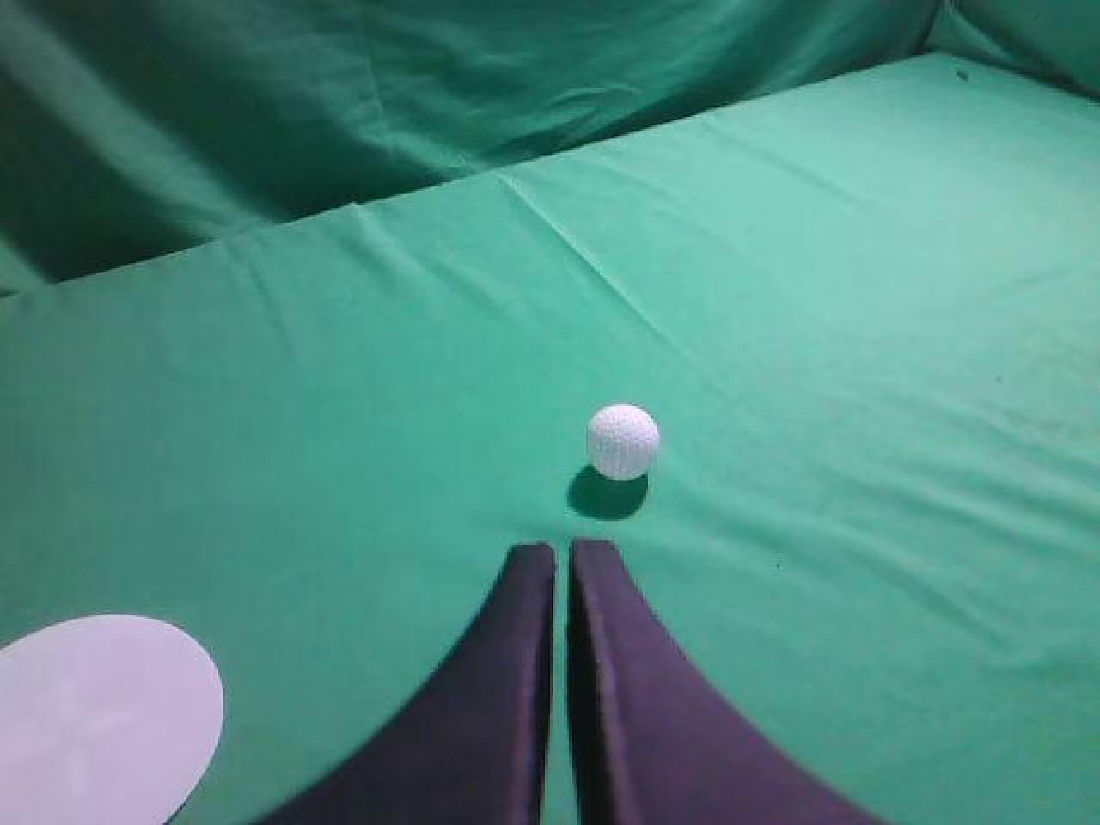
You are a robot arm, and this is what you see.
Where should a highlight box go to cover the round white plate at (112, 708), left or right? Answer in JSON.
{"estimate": "left"}

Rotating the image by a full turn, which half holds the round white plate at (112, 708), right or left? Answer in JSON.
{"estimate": "left"}

